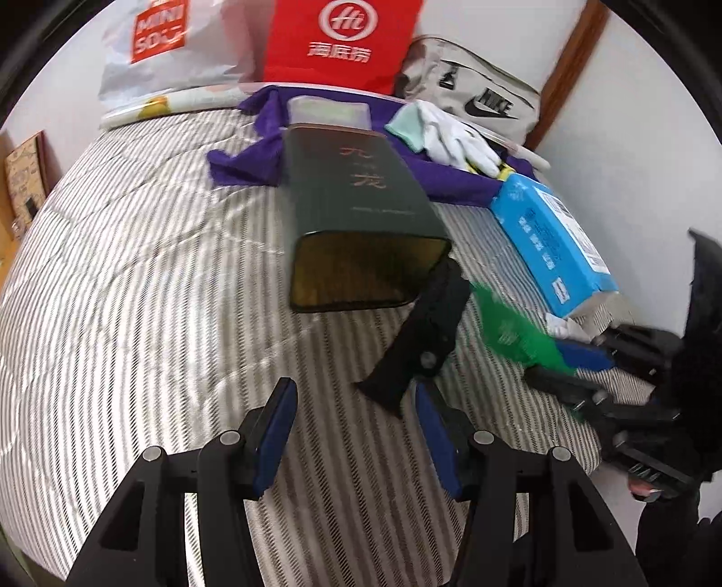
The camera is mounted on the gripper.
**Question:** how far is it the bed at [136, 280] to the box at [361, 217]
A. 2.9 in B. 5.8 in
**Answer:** B.

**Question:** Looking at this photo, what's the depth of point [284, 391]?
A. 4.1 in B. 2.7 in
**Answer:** A.

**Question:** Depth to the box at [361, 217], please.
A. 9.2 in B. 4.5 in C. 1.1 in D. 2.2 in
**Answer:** B.

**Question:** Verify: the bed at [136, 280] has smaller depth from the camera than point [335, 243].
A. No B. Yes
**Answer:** A.

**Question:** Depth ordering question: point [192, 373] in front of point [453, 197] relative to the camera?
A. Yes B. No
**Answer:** A.

